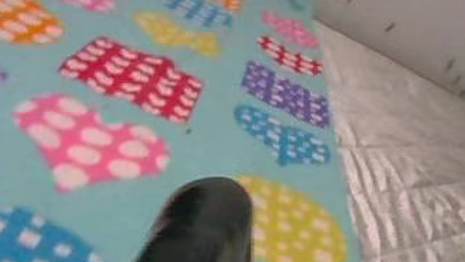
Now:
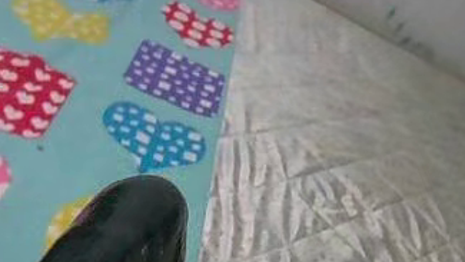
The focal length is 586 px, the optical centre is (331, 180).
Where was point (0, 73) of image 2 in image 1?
[138, 67]
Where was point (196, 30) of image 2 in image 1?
[289, 60]
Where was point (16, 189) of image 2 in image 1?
[176, 162]
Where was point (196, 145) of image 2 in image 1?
[320, 148]
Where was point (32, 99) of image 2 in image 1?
[170, 91]
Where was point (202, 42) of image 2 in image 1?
[297, 69]
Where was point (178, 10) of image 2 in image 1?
[270, 42]
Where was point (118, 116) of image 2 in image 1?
[246, 116]
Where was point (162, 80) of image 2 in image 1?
[274, 94]
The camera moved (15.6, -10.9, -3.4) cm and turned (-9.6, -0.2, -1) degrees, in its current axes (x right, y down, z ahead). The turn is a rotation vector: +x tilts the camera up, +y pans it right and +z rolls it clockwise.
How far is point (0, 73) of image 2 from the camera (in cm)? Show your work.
Same point in image 1: (138, 67)
Lens distortion: small
With the camera's turn undone = (138, 67) rotated by (9.6, 0.2, 1) degrees = (134, -43)
Shift in x = 134 − 0 = 134 px
Pixels from centre = 134 − 331 = -197 px
Depth = (focal length × move right − pixels from centre × move ahead) ÷ shift = (586 × 15.6 − (-197) × (-3.4)) ÷ 134 = (9141.6 − 669.8) ÷ 134 = 8471.8 ÷ 134 = 63.2 cm
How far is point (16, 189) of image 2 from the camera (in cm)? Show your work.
Same point in image 1: (176, 162)
Lens distortion: small
With the camera's turn undone = (176, 162) rotated by (9.6, 0.2, 1) degrees = (176, 60)
Shift in x = 176 − 16 = 160 px
Pixels from centre = 176 − 331 = -155 px
Depth = (focal length × move right − pixels from centre × move ahead) ÷ shift = (586 × 15.6 − (-155) × (-3.4)) ÷ 160 = (9141.6 − 527) ÷ 160 = 8614.6 ÷ 160 = 53.8 cm
